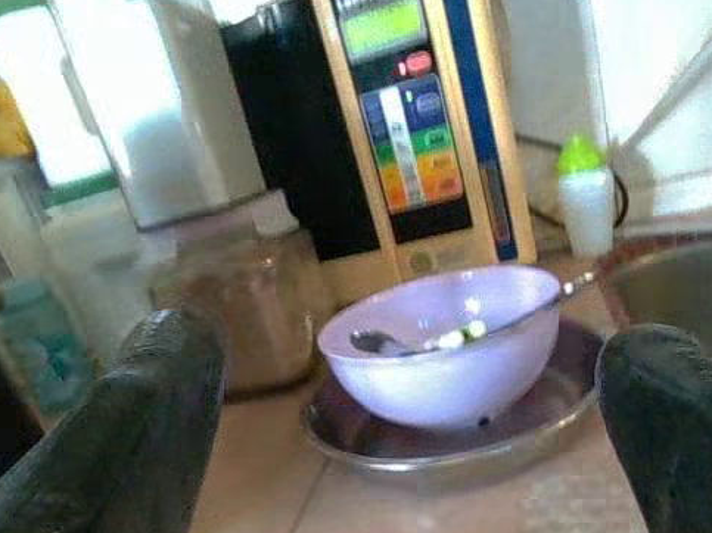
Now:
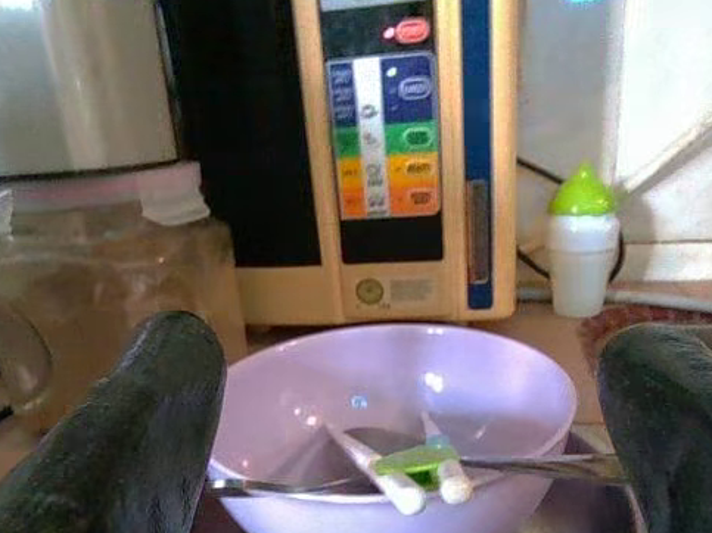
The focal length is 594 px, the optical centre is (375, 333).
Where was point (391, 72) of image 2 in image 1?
[408, 94]
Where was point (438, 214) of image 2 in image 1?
[462, 194]
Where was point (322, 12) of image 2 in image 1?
[350, 64]
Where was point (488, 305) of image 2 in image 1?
[514, 256]
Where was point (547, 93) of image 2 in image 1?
[539, 80]
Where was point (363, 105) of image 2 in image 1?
[391, 123]
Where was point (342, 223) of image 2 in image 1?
[391, 215]
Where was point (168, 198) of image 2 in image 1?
[269, 217]
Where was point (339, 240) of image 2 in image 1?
[391, 228]
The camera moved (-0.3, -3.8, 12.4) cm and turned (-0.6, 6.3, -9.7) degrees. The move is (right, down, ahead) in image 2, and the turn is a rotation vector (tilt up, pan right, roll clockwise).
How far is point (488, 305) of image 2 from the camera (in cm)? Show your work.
Same point in image 1: (514, 256)
Lens distortion: small
With the camera's turn undone = (514, 256) rotated by (0.6, -6.3, 9.7) degrees = (458, 270)
Parallax in y = 270 - 305 = -35 px
Pixels from centre = 270 - 333 = -63 px
Depth = (focal length * move down - pixels from centre * move ahead) / parallax = (594 * (-3.8) - (-63) * 12.4) / (-35) = (-2257.2 - (-781.2)) / (-35) = -1476 / (-35) = 42.2 cm
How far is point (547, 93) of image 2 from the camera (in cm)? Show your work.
Same point in image 1: (539, 80)
Lens distortion: small
With the camera's turn undone = (539, 80) rotated by (0.6, -6.3, 9.7) degrees = (511, 105)
Parallax in x = 511 - 547 = -36 px
Pixels from centre = 511 - 375 = 136 px
Depth = (focal length * move right - pixels from centre * move ahead) / parallax = (594 * (-0.3) - 136 * 12.4) / (-36) = (-178.2 - 1686.4) / (-36) = -1864.6 / (-36) = 51.8 cm
